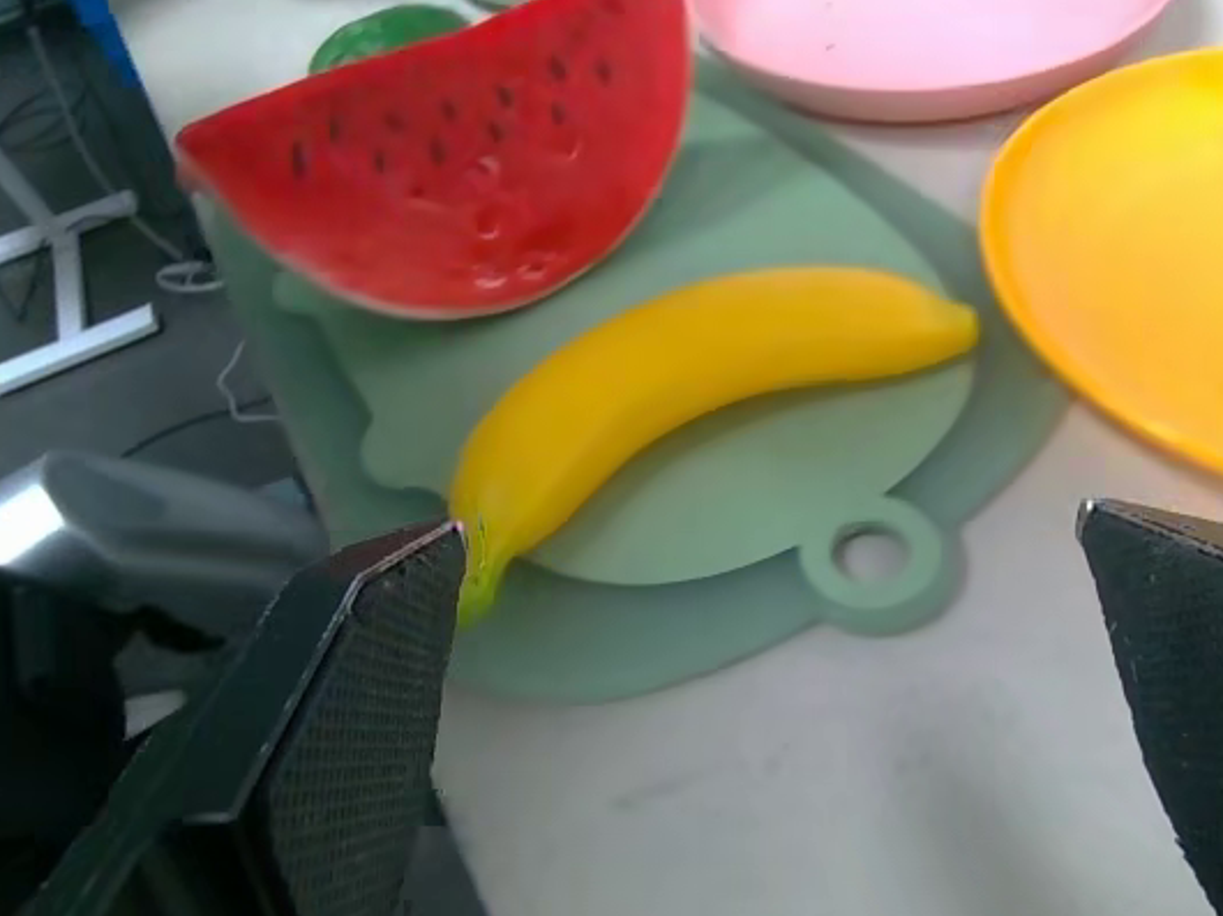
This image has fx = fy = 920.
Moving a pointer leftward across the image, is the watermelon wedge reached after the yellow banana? Yes
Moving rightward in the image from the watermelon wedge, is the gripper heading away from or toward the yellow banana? Toward
